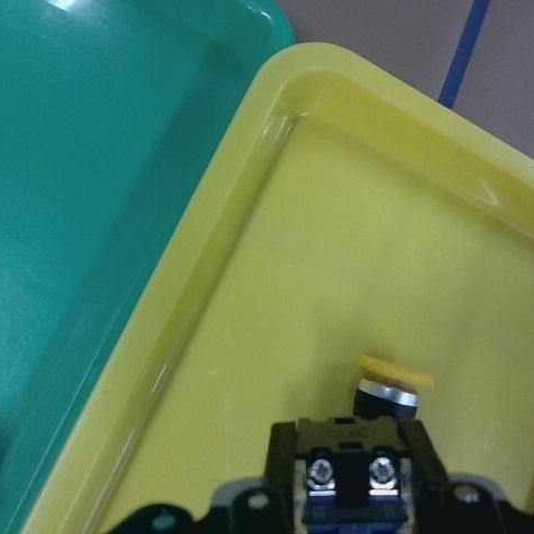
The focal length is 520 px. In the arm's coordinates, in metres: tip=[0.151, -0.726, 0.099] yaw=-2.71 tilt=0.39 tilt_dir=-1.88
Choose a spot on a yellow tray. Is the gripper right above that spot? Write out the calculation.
Yellow tray: at (356, 223)
Going straight down, the gripper lands at: (283, 420)
Error right in the picture ≈ 0.038 m
Error up in the picture ≈ 0.097 m
Picture right, in the arm's axes = (cos(yaw), sin(yaw)) = (cos(-2.71), sin(-2.71)) = (-0.908, -0.418)
Picture up, in the arm's axes = (-sin(yaw), cos(yaw)) = (0.418, -0.908)
Move = error right × picture right + error up × picture up = 0.038 × (-0.908, -0.418) + 0.097 × (0.418, -0.908) = (0.006, -0.104) m
Target = tip + move = (0.151, -0.726) + (0.006, -0.104) = (0.157, -0.830) m
Length of the move = √(0.006² + (-0.104)²) = 0.104 m
Lined up (within 0.02 m)? 0.104 ≥ 0.02, so no
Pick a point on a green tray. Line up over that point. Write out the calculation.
Green tray: at (95, 106)
Going straight down, the gripper lands at: (283, 420)
Error right in the picture ≈ -0.091 m
Error up in the picture ≈ 0.147 m
Picture right, in the arm's axes = (cos(yaw), sin(yaw)) = (cos(-2.71), sin(-2.71)) = (-0.908, -0.418)
Picture up, in the arm's axes = (-sin(yaw), cos(yaw)) = (0.418, -0.908)
Move = error right × picture right + error up × picture up = -0.091 × (-0.908, -0.418) + 0.147 × (0.418, -0.908) = (0.144, -0.095) m
Target = tip + move = (0.151, -0.726) + (0.144, -0.095) = (0.295, -0.821) m
Length of the move = √(0.144² + (-0.095)²) = 0.173 m
Lined up before the move (within 0.02 m)? 0.173 ≥ 0.02, so no
